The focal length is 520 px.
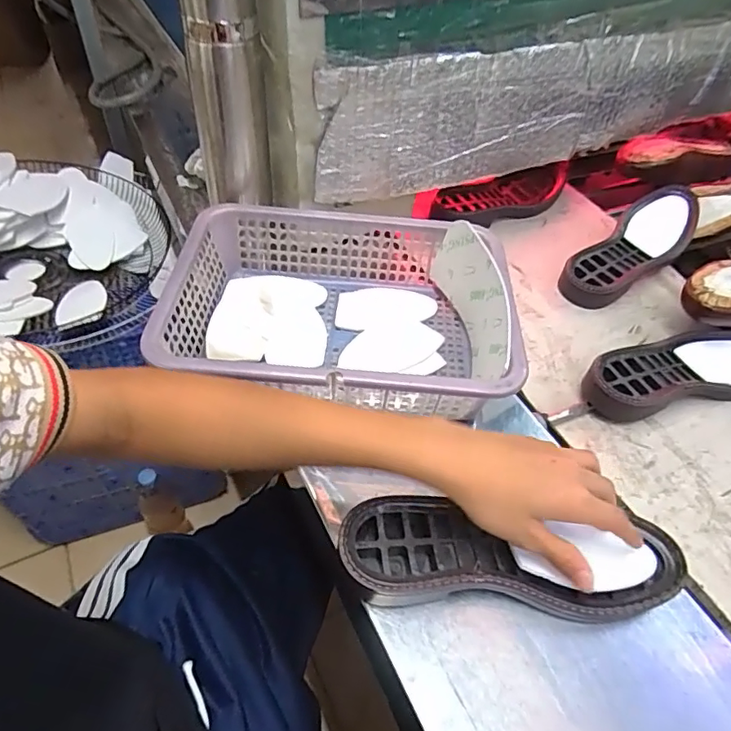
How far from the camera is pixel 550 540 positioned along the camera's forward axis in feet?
1.186

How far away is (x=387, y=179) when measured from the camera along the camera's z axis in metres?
0.605

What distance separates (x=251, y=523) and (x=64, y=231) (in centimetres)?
58.6

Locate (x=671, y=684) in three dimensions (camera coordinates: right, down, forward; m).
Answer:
(0.213, 0.222, 0.361)

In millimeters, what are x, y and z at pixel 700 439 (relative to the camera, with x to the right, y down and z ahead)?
(341, 75, 529)

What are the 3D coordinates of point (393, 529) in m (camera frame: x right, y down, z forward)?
(0.021, 0.125, 0.395)

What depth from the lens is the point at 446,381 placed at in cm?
42.6

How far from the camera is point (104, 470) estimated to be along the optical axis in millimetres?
976

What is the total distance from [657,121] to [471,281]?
430 mm

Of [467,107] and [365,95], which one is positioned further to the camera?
[467,107]

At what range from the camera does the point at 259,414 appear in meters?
0.345

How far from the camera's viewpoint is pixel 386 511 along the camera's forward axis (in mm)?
401

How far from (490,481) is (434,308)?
27.7 cm

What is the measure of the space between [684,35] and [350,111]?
44.7 centimetres

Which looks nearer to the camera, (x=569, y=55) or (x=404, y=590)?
(x=404, y=590)

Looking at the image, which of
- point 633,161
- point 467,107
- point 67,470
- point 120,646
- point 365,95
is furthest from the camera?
point 67,470

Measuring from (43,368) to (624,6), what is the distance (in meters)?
0.696

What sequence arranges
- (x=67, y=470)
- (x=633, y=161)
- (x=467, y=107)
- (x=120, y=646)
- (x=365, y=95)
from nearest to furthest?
1. (x=120, y=646)
2. (x=365, y=95)
3. (x=467, y=107)
4. (x=633, y=161)
5. (x=67, y=470)

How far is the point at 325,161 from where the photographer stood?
1.844 ft

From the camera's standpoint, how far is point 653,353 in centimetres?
57.3

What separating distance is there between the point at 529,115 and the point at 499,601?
53.9 centimetres

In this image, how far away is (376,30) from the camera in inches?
19.43

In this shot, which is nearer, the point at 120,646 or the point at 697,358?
the point at 120,646
